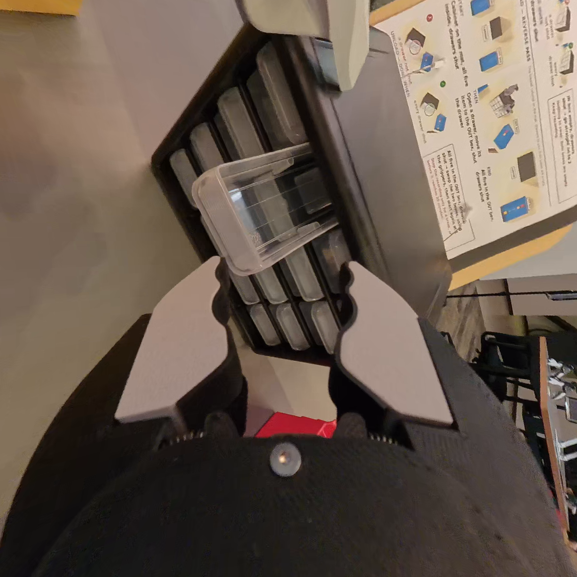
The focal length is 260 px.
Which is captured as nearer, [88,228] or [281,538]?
[281,538]

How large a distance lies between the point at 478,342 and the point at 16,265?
523.2cm

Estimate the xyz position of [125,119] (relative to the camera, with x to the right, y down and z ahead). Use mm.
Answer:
(-173, -180, 268)

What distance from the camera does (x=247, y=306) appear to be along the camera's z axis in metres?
0.326

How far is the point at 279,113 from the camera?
0.159m

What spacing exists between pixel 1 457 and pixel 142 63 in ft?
1.296

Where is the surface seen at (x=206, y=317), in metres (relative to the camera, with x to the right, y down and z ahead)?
(-0.028, 0.010, 0.087)

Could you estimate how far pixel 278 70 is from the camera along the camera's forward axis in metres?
0.151

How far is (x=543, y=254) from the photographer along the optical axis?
3.610 metres

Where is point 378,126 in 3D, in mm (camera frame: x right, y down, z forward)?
(68, -123, 193)

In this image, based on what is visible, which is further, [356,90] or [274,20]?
[356,90]

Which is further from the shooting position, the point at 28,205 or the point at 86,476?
the point at 28,205

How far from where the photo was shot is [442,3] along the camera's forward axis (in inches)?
10.43

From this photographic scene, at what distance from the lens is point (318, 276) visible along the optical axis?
8.77 inches

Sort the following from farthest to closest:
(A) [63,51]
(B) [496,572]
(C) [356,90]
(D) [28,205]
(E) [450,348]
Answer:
(A) [63,51], (D) [28,205], (C) [356,90], (E) [450,348], (B) [496,572]

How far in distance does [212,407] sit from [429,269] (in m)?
0.240

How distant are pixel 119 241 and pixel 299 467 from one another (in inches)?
11.06

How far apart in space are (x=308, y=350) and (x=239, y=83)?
23.9cm

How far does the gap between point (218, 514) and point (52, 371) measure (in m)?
0.257

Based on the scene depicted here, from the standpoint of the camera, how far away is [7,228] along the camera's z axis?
0.664 ft

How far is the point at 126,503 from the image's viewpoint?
4.4 cm

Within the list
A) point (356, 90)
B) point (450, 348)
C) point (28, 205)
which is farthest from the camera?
point (28, 205)

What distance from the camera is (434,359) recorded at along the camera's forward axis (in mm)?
76
